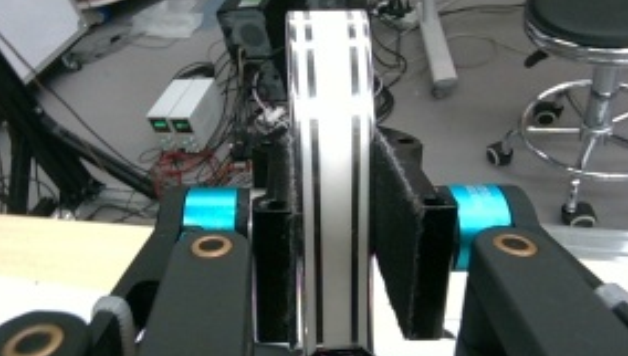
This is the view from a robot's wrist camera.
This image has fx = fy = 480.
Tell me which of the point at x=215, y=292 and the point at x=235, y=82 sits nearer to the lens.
The point at x=215, y=292 is closest.
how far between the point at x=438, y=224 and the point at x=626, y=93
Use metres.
Approximately 1.4 meters.
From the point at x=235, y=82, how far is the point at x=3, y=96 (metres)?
About 0.7 meters apart.
